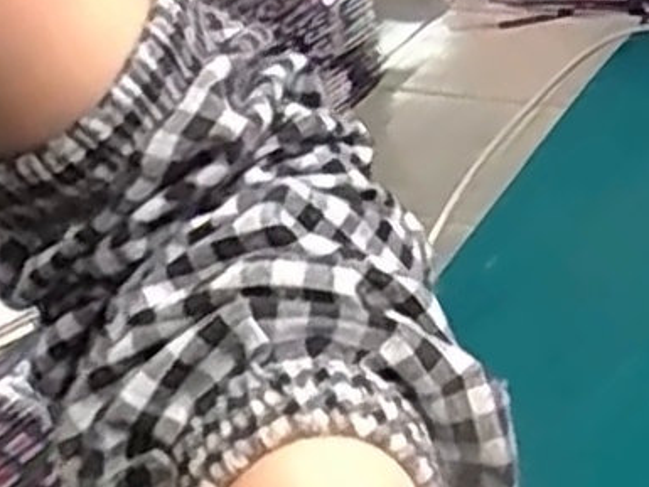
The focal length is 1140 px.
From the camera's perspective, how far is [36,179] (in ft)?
0.923

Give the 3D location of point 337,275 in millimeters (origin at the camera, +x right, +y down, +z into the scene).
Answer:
(3, 7, 252)

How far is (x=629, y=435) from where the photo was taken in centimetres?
33.6

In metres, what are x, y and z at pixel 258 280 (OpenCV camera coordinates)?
(-0.014, 0.008, 0.252)

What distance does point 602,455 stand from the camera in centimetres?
33.9

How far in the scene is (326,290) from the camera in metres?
0.251

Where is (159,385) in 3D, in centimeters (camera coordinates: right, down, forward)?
(-3.3, 2.9, 25.0)

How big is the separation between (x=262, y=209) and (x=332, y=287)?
0.089 feet

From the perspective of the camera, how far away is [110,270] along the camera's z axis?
0.938 feet

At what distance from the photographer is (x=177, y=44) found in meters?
0.291

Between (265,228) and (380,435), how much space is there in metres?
0.060

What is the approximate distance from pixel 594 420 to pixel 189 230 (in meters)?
0.146

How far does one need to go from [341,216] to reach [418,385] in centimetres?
5.2

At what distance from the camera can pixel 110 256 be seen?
0.284 metres

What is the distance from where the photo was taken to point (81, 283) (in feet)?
1.007

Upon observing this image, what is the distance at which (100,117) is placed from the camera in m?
0.275

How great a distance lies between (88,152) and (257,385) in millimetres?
73

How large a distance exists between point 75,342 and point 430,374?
10.6cm
